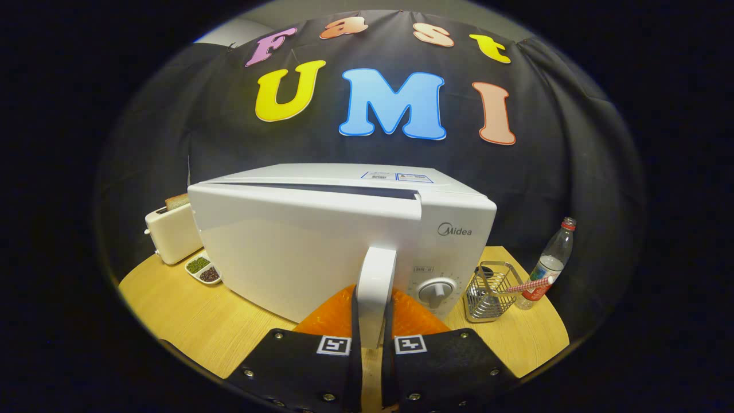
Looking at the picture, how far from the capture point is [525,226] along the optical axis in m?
0.53

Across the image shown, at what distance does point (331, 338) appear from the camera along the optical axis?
0.07m

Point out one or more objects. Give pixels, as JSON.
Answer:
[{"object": "wooden table", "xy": [189, 310]}, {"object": "upright door handle", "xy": [375, 287]}]

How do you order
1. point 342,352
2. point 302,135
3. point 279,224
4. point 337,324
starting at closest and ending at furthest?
point 342,352 < point 337,324 < point 279,224 < point 302,135

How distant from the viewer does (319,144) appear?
56.8 centimetres

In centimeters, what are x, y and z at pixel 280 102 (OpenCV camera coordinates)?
(-34.3, -47.8, 52.0)

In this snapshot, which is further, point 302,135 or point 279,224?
point 302,135

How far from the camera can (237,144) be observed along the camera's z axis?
57.0 centimetres

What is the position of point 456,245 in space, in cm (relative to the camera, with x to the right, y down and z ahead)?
(6.9, 2.9, 14.1)

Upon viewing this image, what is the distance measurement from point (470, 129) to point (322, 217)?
0.59 metres

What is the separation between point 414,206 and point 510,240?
2.152ft

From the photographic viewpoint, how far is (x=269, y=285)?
195mm

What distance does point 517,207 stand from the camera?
0.52 metres

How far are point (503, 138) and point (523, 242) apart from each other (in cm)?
45.1

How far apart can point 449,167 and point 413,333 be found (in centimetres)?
56.6

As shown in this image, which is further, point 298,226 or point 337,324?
point 298,226

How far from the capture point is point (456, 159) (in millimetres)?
530

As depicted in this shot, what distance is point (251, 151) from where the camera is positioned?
58.2 cm
